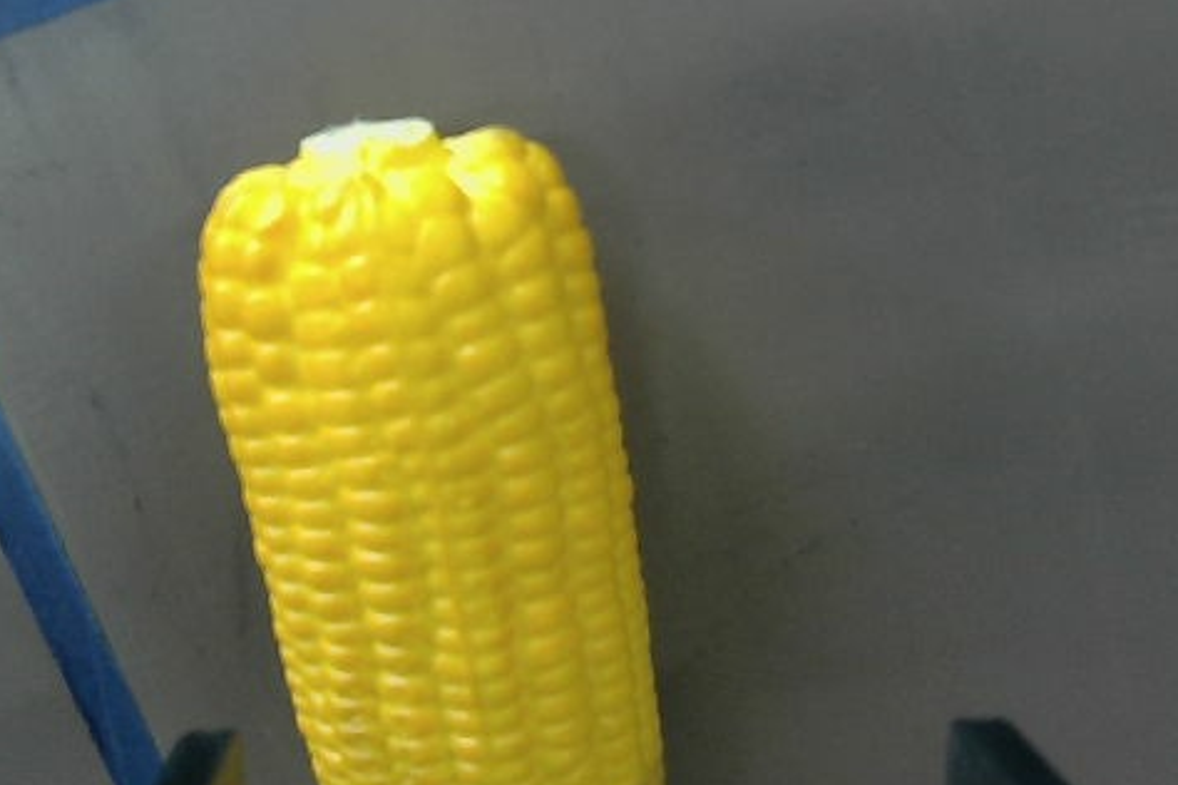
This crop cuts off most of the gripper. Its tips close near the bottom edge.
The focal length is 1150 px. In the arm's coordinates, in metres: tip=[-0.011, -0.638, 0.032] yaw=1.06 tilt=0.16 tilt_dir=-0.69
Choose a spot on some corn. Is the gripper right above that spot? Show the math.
Corn: pixel (408, 366)
Going straight down, the gripper lands at: (585, 751)
Offset right in the picture ≈ -0.021 m
Offset up in the picture ≈ 0.060 m
Picture right, in the arm's axes = (cos(yaw), sin(yaw)) = (cos(1.06), sin(1.06)) = (0.489, 0.872)
Picture up, in the arm's axes = (-sin(yaw), cos(yaw)) = (-0.872, 0.489)
Move = offset right · picture right + offset up · picture up = -0.021 · (0.489, 0.872) + 0.060 · (-0.872, 0.489) = (-0.063, 0.011) m
Goal = tip + move = (-0.011, -0.638) + (-0.063, 0.011) = (-0.074, -0.627) m
Length of the move = √((-0.063)² + 0.011²) = 0.064 m
Lined up (within 0.02 m)? 0.064 ≥ 0.02, so no
